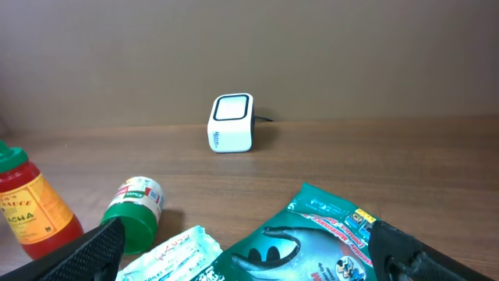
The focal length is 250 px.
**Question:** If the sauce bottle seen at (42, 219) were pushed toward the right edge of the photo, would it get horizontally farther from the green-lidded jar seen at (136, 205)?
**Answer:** no

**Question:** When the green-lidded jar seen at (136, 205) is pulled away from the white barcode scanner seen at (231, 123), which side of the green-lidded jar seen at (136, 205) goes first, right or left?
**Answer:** left

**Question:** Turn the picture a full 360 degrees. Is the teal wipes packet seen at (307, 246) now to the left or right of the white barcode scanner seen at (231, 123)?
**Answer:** right

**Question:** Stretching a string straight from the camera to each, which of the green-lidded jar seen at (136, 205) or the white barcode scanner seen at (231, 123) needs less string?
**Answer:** the green-lidded jar

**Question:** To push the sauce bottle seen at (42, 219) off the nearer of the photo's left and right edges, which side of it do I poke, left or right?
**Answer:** right

